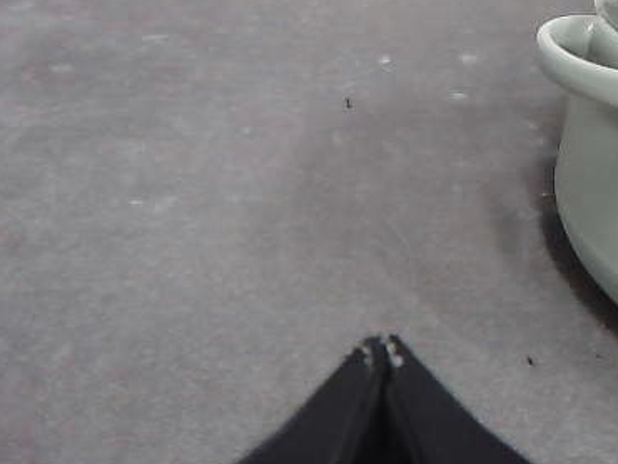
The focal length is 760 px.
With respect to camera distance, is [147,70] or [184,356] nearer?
[184,356]

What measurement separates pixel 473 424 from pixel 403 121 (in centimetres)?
39.9

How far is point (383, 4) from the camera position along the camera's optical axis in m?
0.694

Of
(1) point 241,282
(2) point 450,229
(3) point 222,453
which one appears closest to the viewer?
(3) point 222,453

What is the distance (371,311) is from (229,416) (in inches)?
3.09

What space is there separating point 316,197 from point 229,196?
1.84 inches

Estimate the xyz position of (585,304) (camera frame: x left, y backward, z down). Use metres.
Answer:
(-0.121, -0.323, 0.032)

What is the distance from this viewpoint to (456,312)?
1.059 ft

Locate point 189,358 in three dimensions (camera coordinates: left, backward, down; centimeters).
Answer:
(4.7, -30.9, 5.0)

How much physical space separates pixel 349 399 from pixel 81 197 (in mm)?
340

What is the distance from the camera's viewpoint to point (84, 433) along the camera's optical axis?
0.920 ft

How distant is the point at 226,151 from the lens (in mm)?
457

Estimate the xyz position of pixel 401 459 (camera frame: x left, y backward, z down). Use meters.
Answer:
(-0.012, -0.098, 0.029)

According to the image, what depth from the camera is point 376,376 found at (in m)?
0.112

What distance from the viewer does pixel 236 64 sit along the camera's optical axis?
1.890ft

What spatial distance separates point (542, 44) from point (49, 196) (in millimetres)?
277

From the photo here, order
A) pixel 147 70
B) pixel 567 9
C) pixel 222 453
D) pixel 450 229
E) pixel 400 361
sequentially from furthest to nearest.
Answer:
pixel 567 9 → pixel 147 70 → pixel 450 229 → pixel 222 453 → pixel 400 361

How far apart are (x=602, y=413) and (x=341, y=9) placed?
49.7 centimetres

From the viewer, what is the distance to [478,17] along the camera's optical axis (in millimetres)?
653

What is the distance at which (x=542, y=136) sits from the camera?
18.04 inches

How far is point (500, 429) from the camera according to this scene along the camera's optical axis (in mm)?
269

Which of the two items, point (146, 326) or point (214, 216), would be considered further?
point (214, 216)

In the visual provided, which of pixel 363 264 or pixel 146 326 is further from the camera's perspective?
pixel 363 264
